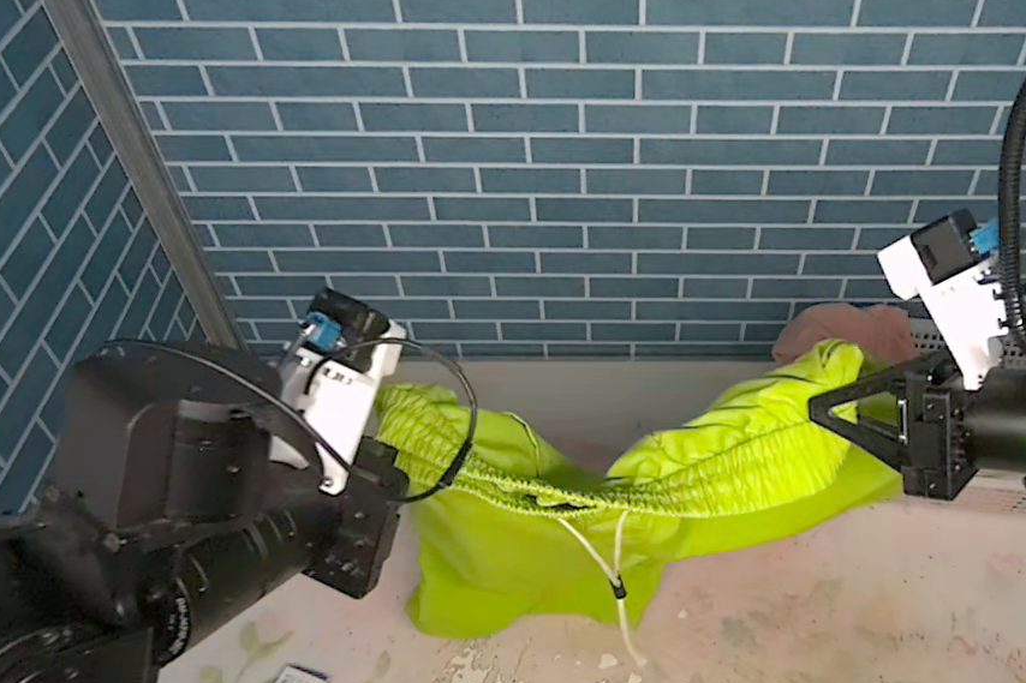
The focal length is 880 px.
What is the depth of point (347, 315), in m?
0.418
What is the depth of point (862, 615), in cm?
99.8
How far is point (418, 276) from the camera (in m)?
1.172
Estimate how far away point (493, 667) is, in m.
0.951
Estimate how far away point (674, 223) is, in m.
1.114
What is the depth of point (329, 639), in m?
0.976
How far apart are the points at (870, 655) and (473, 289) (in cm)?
68.5
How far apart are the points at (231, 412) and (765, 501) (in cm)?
33.1
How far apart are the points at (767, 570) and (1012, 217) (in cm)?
65.8
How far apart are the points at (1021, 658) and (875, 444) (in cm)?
56.7
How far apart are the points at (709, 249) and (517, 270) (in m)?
0.254
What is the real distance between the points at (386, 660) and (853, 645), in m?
0.510
